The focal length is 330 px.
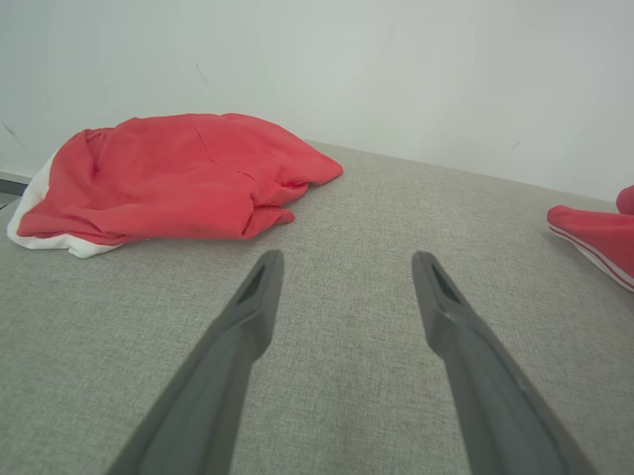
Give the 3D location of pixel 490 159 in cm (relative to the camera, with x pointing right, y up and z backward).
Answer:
(32.6, 14.6, -58.4)

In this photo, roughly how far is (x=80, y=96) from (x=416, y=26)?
654 millimetres

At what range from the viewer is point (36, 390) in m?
0.165

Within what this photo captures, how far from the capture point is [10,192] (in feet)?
2.715

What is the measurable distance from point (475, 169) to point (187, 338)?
1.931 feet

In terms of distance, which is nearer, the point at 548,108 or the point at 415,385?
the point at 415,385

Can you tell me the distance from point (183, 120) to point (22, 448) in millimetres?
284

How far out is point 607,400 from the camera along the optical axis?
0.171m

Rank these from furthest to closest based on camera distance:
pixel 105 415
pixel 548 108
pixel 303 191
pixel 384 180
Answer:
pixel 548 108, pixel 384 180, pixel 303 191, pixel 105 415

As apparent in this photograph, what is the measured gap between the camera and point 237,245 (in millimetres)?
240

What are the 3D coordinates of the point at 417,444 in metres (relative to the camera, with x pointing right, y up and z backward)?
(0.048, -0.099, -0.153)

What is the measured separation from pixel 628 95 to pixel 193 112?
76.6 centimetres

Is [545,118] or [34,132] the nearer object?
[545,118]

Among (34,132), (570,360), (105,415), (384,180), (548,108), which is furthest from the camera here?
(34,132)

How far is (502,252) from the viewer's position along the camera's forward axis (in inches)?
10.14

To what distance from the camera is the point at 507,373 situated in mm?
63

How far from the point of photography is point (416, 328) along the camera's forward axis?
196 millimetres

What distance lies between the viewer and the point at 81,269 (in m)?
0.220

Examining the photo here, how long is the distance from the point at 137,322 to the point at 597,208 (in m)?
0.480

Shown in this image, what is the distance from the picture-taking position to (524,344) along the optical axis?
19.2 centimetres

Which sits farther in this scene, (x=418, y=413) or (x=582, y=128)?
(x=582, y=128)

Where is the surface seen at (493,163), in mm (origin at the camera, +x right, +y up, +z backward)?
(334, 141, -587)
